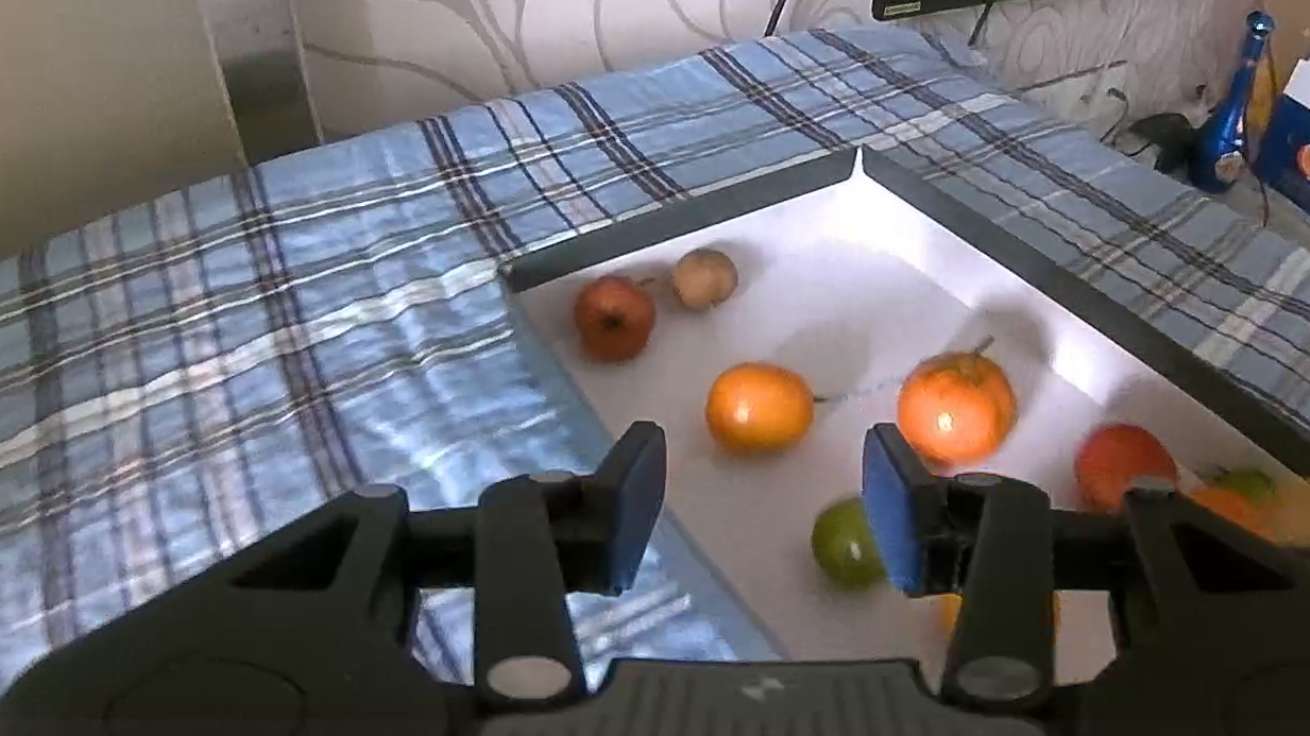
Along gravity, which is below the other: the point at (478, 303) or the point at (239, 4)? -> the point at (478, 303)
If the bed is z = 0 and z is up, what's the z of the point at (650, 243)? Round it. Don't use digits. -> three centimetres
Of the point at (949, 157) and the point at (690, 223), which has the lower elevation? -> the point at (949, 157)
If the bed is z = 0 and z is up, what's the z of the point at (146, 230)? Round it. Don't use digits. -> three centimetres
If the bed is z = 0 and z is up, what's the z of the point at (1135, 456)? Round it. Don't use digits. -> four centimetres
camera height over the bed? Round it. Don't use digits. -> twenty-two centimetres
